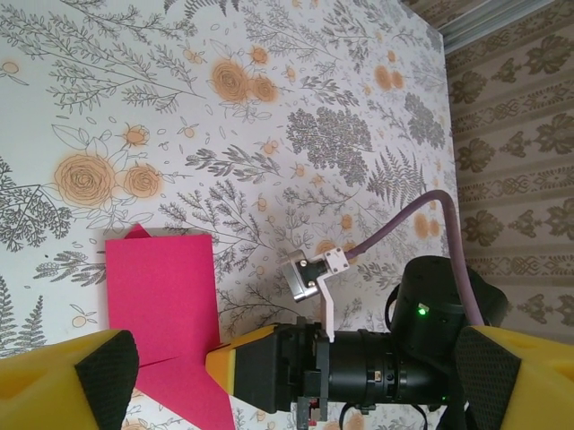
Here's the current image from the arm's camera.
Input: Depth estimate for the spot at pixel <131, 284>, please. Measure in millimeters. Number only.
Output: 266
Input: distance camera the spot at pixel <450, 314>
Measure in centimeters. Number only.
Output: 23.2
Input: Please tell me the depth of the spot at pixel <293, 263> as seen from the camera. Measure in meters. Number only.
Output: 0.287
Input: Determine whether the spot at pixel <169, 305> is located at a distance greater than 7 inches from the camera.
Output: Yes
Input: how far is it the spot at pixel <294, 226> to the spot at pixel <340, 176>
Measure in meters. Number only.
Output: 0.103
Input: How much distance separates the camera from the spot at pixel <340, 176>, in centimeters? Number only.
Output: 44.5
